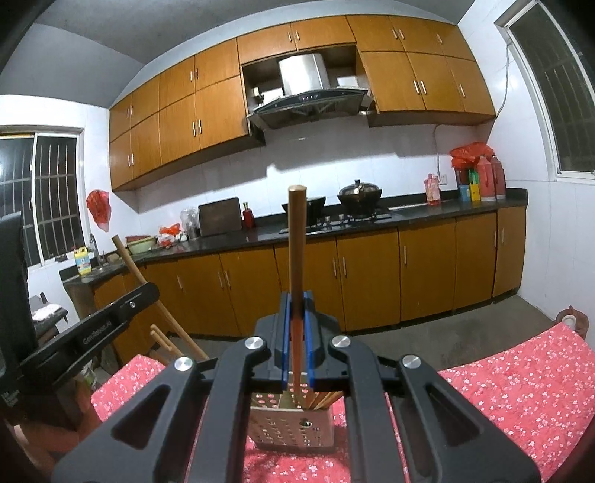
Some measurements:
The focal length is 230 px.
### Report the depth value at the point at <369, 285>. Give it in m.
Approx. 1.350 meters

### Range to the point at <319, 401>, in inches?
Approx. 7.7 inches

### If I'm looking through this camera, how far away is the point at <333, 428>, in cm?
Approx. 24.2 centimeters

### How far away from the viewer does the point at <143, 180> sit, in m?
Approx. 1.836 meters

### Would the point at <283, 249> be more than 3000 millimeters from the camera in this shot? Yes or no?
No

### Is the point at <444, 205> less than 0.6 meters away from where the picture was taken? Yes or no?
No

